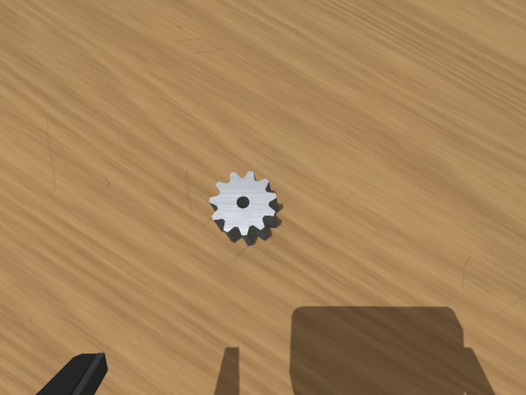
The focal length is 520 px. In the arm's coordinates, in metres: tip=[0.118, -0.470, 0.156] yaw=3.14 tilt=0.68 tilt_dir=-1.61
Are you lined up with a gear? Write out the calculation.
Gear: pixel (249, 216)
Where the gripper would land if it went straight down: (316, 358)
Offset right in the picture ~ -0.029 m
Offset up in the picture ~ 0.059 m
Picture right, in the arm's axes = (cos(yaw), sin(yaw)) = (cos(3.14), sin(3.14)) = (-1.000, 0.002)
Picture up, in the arm's axes = (-sin(yaw), cos(yaw)) = (-0.002, -1.000)
Move = offset right * picture right + offset up * picture up = -0.029 * (-1.000, 0.002) + 0.059 * (-0.002, -1.000) = (0.029, -0.059) m
Goal = tip + move = (0.118, -0.470) + (0.029, -0.059) = (0.147, -0.529) m
Distance to move = sqrt(0.029**2 + (-0.059)**2) = 0.066 m
Lined up (within 0.02 m)? 0.066 >= 0.02, so no
